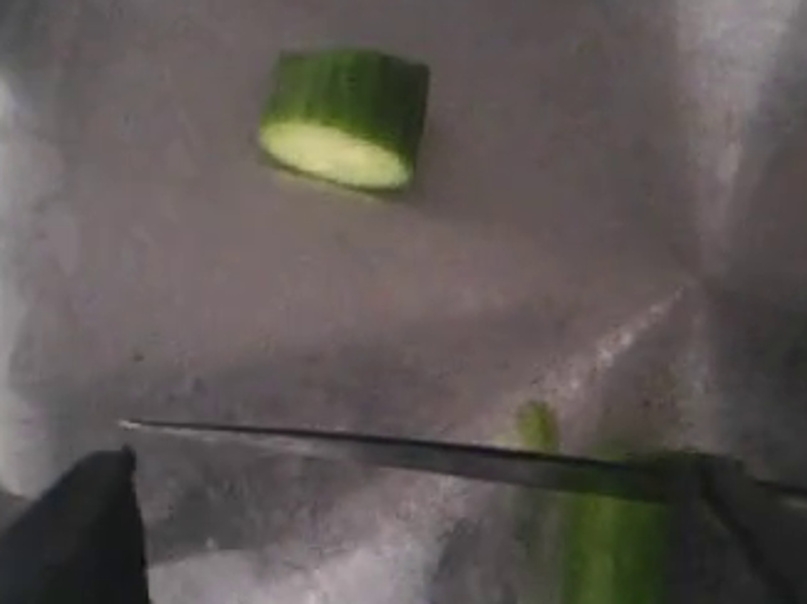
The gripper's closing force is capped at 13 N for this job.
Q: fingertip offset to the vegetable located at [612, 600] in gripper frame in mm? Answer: right 27 millimeters, down 31 millimeters, forward 32 millimeters
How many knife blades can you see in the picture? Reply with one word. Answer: One
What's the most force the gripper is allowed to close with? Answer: 13 N
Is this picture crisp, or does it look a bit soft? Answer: It looks soft and somewhat blurry, with little fine detail.
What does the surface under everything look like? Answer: A dull grey, slightly shiny surface
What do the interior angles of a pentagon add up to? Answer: The interior angles of a simple pentagon add up to 540 degrees.
